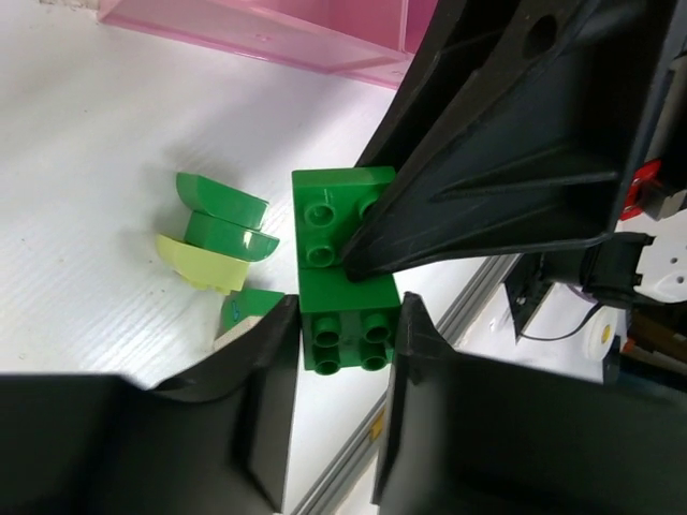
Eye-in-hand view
[request] What's the z-distance of the spot at pixel (589,278) from the camera?
[reply] 520 mm
[request] What's the z-distance of the spot at pixel (675,243) from the camera?
[reply] 445 mm
[request] What's the z-distance of the spot at pixel (365,500) from the camera?
[reply] 434 mm
[request] What's the z-distance of the spot at pixel (357,287) from the camera?
[reply] 134 mm
[request] What's the z-distance of the spot at pixel (649,83) from the camera?
[reply] 91 mm
[request] What's the z-distance of the spot at pixel (467,55) from the camera?
[reply] 116 mm
